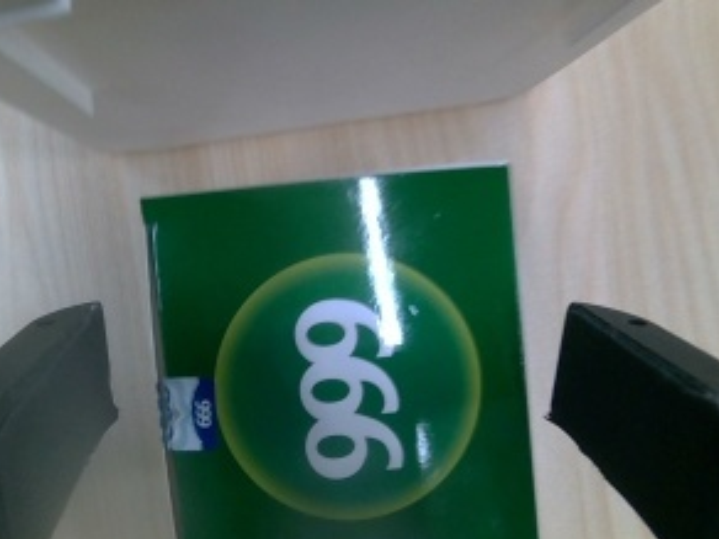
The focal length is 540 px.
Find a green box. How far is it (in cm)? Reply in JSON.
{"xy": [345, 412], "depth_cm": 10.7}
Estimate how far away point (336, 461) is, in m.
0.11
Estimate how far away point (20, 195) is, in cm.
18.5
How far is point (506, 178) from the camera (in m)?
0.11
